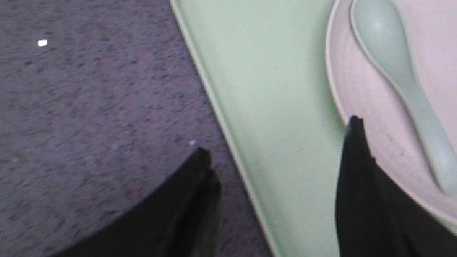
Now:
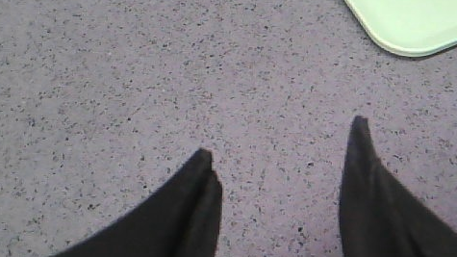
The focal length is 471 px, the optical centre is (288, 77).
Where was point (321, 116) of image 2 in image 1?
out of view
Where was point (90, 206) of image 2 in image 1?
out of view
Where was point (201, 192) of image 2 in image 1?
on the gripper
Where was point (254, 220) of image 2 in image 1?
out of view
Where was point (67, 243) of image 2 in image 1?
out of view
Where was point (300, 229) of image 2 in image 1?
out of view
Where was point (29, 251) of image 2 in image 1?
out of view
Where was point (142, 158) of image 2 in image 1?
out of view
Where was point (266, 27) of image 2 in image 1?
out of view
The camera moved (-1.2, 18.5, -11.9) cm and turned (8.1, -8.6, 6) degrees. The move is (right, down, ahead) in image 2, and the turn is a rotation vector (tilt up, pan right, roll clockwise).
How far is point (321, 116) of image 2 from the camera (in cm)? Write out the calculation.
Same point in image 1: out of view, so can't triangulate
Depth ~ 32.1 cm
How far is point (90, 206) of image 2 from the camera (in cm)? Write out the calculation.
Same point in image 1: out of view, so can't triangulate
Depth ~ 29.0 cm
